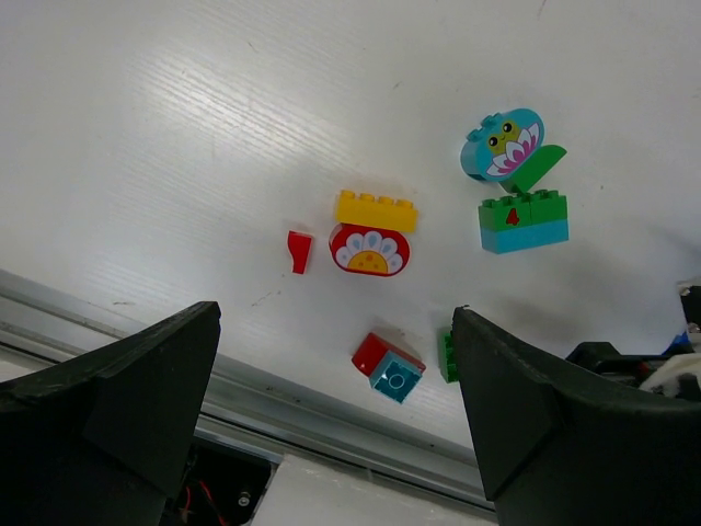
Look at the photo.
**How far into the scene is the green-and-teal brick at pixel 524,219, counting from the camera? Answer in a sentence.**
From the lens, the green-and-teal brick at pixel 524,219 is about 0.351 m away.

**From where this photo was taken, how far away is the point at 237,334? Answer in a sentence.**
The point at 237,334 is at a depth of 0.380 m.

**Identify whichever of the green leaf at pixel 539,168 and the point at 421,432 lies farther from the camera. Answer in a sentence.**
In terms of distance to the camera, between the green leaf at pixel 539,168 and the point at 421,432 the larger belongs to the point at 421,432.

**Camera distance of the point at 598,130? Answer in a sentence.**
Relative to the camera, the point at 598,130 sits at a depth of 0.372 m.

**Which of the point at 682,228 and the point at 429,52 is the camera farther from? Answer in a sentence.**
Comparing the point at 429,52 and the point at 682,228, the more distant object is the point at 682,228.

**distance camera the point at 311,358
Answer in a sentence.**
The estimated depth of the point at 311,358 from the camera is 0.392 m.

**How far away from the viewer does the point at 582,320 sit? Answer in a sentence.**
By my estimate, the point at 582,320 is 0.411 m from the camera.

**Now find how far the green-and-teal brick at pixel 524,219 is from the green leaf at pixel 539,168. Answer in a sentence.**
The distance separating the green leaf at pixel 539,168 and the green-and-teal brick at pixel 524,219 is roughly 0.042 m.

